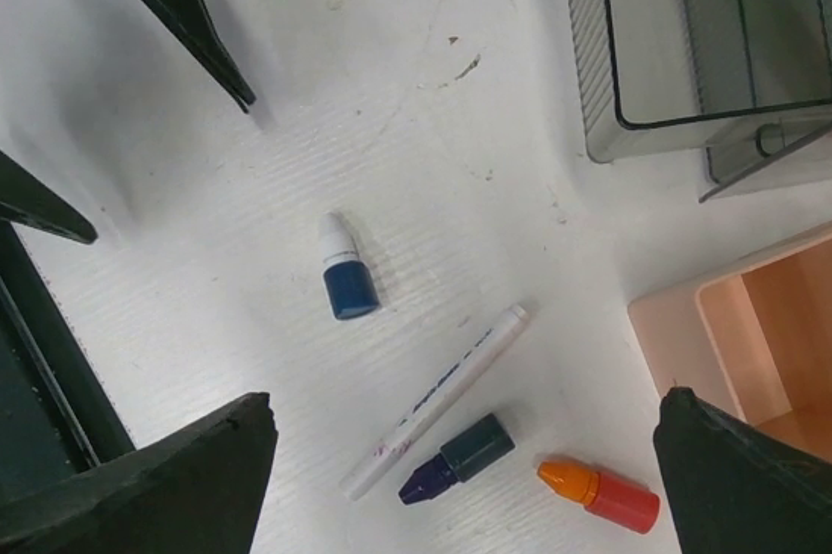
- Should a planner that only sees the left half of the picture be able to grasp the orange bottle seen at [614, 498]?
- no
- The yellow cap seen at [570, 479] would end up on which side, right or left, if the picture were turned through 180°?
- left
